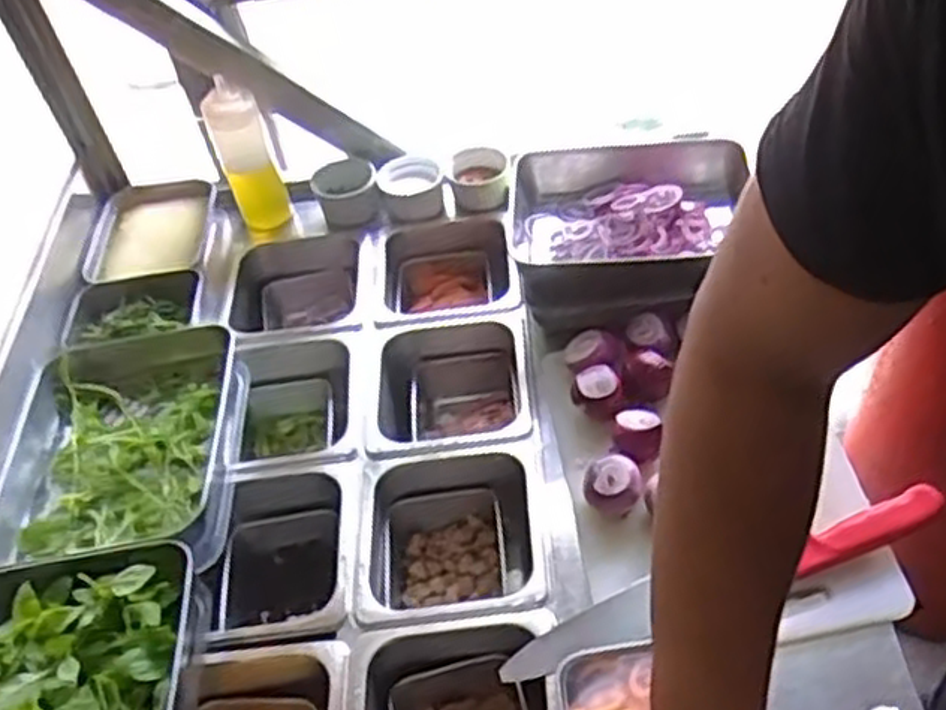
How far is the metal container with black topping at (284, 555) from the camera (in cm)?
87.4
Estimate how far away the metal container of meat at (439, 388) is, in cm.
99.1
